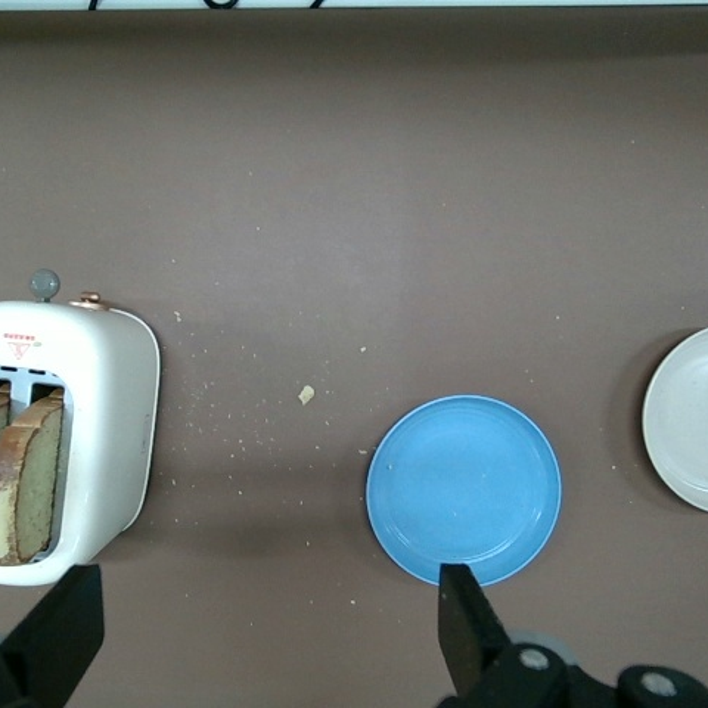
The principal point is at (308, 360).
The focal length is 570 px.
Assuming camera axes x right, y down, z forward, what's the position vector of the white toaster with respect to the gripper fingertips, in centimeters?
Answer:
(-16.1, -7.2, 27.3)
